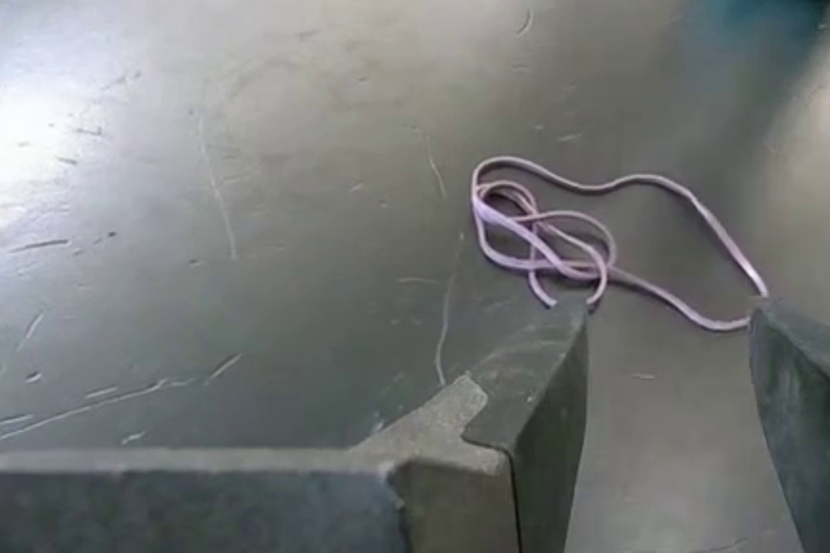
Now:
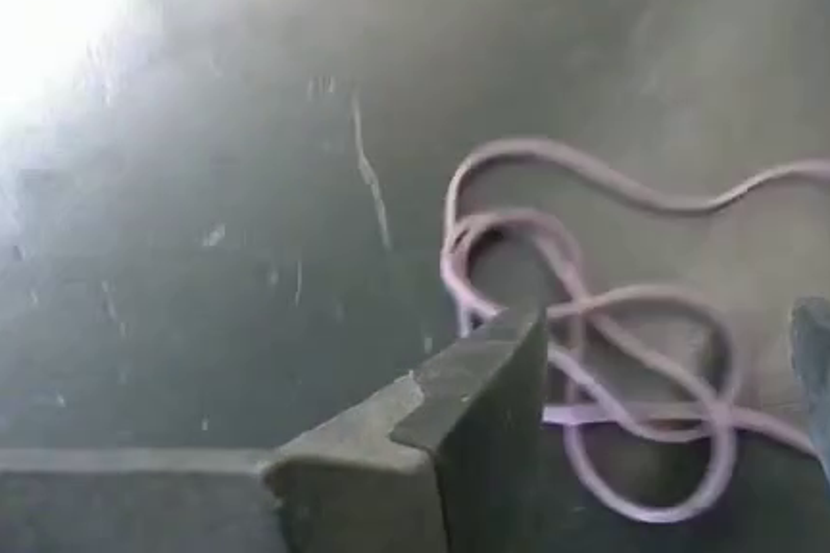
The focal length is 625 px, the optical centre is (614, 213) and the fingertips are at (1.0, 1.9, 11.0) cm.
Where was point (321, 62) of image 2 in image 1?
[411, 119]
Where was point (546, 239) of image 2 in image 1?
[518, 193]
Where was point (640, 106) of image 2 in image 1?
[563, 146]
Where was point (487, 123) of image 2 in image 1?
[491, 148]
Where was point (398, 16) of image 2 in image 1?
[449, 103]
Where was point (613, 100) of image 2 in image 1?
[551, 143]
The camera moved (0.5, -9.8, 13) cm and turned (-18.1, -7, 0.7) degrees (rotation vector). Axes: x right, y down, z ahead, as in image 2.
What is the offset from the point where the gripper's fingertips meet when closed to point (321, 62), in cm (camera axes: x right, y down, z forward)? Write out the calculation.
In image 1: (411, 119)
Lens distortion: small
With the camera's turn undone = (411, 119) rotated by (18.1, 7, -0.7) degrees = (474, -91)
Disparity in x = 474 - 321 = 153 px
Pixels from centre = 474 - 614 = -140 px
Depth = (focal length * move right - pixels from centre * move ahead) / disparity = (625 * 0.5 - (-140) * 13) / 153 = (312.5 - (-1820)) / 153 = 2132.5 / 153 = 13.9 cm
Right of the camera = (x - centre x) * depth / focal length = (321 - 614) * 13.9 / 625 = -6.5 cm
Down from the camera = (y - centre y) * depth / focal length = (62 - 213) * 13.9 / 625 = -3.4 cm
From the fingertips = (right, down, depth) - fingertips = (-6.5, -3.4, 13.9) - (1.0, 1.9, 11.0) = (-7.5, -5.3, 2.9) cm
Between the fingers? no
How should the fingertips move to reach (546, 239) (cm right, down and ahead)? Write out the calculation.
In image 1: (518, 193)
Lens distortion: small
With the camera's turn undone = (518, 193) rotated by (18.1, 7, -0.7) degrees = (591, -12)
Disparity in y = -12 - 239 = -251 px
Pixels from centre = -12 - 213 = -225 px
Depth = (focal length * move down - pixels from centre * move ahead) / disparity = (625 * (-9.8) - (-225) * 13) / (-251) = (-6125 - (-2925)) / (-251) = -3200 / (-251) = 12.7 cm
Right of the camera = (x - centre x) * depth / focal length = (546 - 614) * 12.7 / 625 = -1.4 cm
Down from the camera = (y - centre y) * depth / focal length = (239 - 213) * 12.7 / 625 = 0.5 cm
From the fingertips = (right, down, depth) - fingertips = (-1.4, 0.5, 12.7) - (1.0, 1.9, 11.0) = (-2.4, -1.4, 1.7) cm
Between the fingers? no
